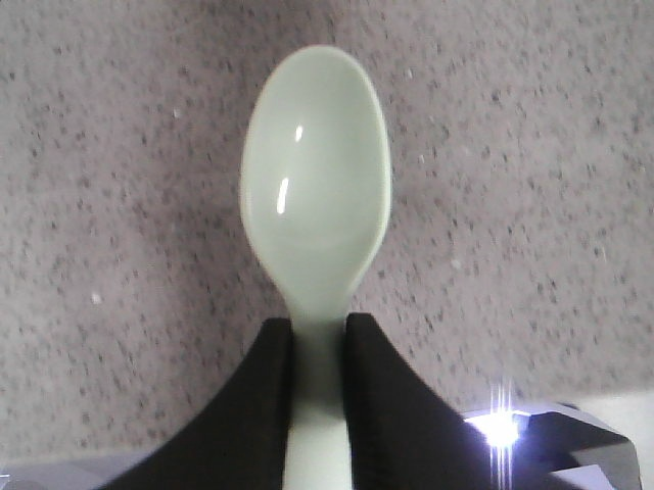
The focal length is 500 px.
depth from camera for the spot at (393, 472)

around 6.3cm

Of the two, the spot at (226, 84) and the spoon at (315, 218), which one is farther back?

the spot at (226, 84)

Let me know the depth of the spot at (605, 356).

around 21.1cm

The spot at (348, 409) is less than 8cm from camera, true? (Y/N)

N

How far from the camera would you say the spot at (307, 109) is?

around 14.1cm

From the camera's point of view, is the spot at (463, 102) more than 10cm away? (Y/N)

Y

